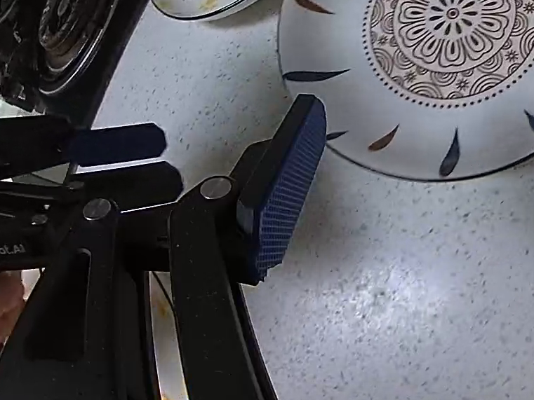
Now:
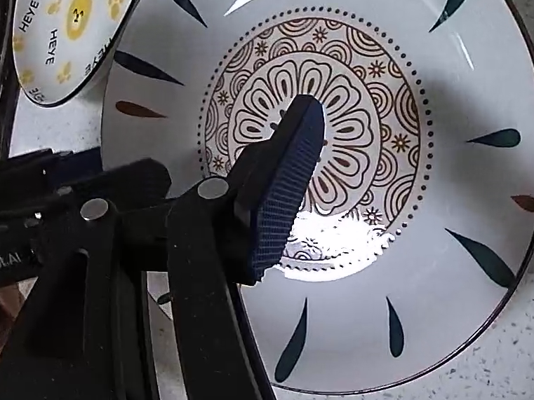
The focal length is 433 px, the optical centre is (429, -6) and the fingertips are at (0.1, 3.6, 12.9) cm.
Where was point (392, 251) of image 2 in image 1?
[526, 78]
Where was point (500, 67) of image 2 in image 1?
out of view
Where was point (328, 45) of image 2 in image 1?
out of view
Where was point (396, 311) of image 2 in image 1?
[532, 114]
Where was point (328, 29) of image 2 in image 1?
out of view
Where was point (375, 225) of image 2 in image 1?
[514, 61]
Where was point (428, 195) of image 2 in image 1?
out of view
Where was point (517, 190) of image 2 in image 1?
out of view
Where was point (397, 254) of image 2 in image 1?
[530, 79]
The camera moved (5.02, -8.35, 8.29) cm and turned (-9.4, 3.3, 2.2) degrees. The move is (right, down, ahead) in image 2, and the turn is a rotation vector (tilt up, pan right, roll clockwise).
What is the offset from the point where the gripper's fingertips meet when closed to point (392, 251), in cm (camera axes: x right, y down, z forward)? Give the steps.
In image 1: (526, 78)
Lens distortion: too large to triangulate
Depth ≈ 13.1 cm
Right of the camera ≈ -1.3 cm
Down from the camera ≈ 9.0 cm
Offset = (right, down, depth) - fingertips = (-1.3, 9.0, 13.1) - (0.1, 3.6, 12.9) = (-1.4, 5.4, 0.2) cm
If I closed now, would that point be between the fingertips? no
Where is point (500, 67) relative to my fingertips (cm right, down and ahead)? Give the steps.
In image 1: out of view, so can't triangulate
Depth ≈ 12.9 cm
Right of the camera = (x - centre x) · depth / focal length = (500 - 429) · 12.9 / 433 = 2.1 cm
Down from the camera = (y - centre y) · depth / focal length = (67 - (-6)) · 12.9 / 433 = 2.2 cm
Offset = (right, down, depth) - fingertips = (2.1, 2.2, 12.9) - (0.1, 3.6, 12.9) = (2.0, -1.4, 0.0) cm
If I closed now, would that point be between the fingertips? maybe
